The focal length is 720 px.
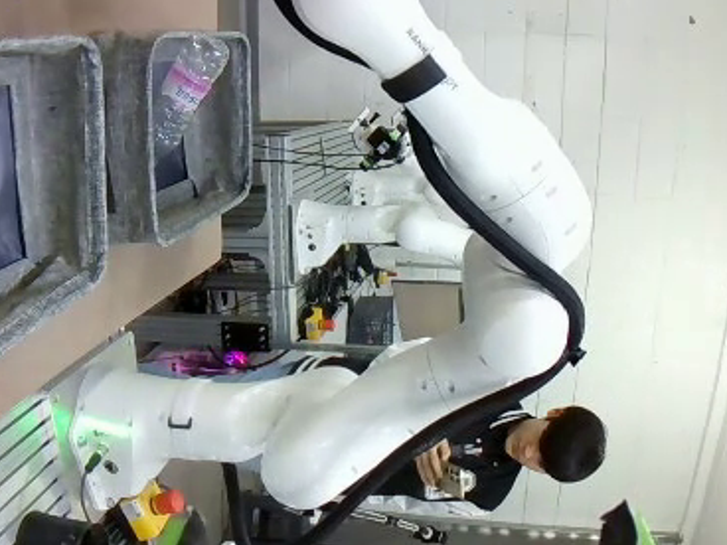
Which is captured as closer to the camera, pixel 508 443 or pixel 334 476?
pixel 334 476

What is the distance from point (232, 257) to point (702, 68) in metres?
2.336

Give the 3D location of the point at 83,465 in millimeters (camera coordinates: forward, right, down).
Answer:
(905, -384, 257)

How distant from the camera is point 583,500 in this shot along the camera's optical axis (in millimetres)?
3762

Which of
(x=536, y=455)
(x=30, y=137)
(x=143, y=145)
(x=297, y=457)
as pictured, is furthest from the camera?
(x=536, y=455)

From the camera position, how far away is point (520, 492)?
3829 millimetres

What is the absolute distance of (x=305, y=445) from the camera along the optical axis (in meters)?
0.825

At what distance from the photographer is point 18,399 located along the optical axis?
604mm

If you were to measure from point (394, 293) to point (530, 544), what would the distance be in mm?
2041

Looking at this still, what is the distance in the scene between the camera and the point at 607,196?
326.1 cm

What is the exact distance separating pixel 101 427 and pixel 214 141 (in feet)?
1.375

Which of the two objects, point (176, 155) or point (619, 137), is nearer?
point (176, 155)

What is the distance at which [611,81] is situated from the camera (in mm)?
3120

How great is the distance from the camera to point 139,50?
2.143 ft

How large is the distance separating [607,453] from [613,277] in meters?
0.996

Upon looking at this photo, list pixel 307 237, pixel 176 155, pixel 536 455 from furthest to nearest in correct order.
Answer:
pixel 307 237
pixel 536 455
pixel 176 155

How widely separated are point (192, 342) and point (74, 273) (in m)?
1.672

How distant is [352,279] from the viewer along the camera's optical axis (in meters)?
2.621

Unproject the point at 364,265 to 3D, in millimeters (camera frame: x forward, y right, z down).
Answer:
(2772, 4, -28)

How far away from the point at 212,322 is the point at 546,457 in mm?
1083

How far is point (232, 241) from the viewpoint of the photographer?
80.14 inches

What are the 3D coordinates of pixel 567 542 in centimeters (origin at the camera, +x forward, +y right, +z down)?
(389.0, 121.1, 156.6)

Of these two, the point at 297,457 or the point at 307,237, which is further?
the point at 307,237
